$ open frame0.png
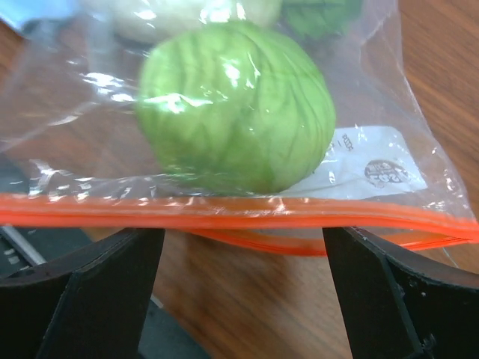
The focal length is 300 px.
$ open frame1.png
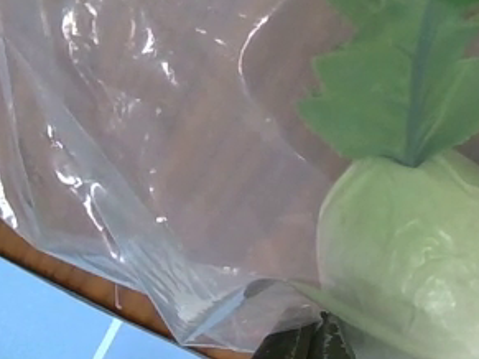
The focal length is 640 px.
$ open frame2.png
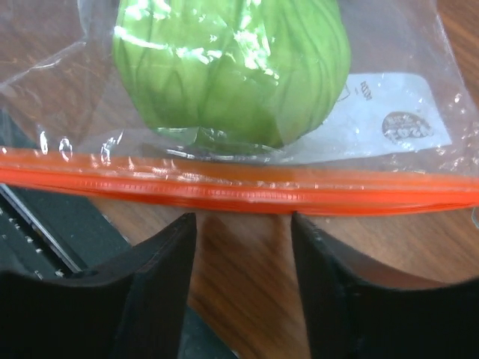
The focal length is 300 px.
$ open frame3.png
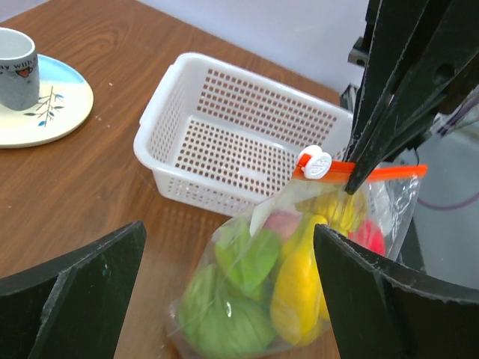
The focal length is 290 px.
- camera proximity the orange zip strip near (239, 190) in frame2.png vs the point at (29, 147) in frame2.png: the orange zip strip near (239, 190) in frame2.png
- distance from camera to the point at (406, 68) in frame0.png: 219mm
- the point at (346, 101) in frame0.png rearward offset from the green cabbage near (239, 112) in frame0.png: 80mm
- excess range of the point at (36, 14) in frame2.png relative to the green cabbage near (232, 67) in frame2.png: 91mm
